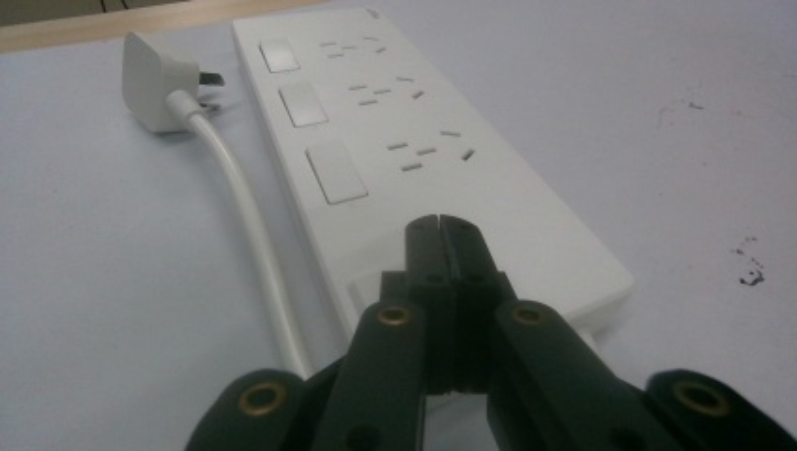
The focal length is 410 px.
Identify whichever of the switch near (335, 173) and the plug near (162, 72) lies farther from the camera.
plug

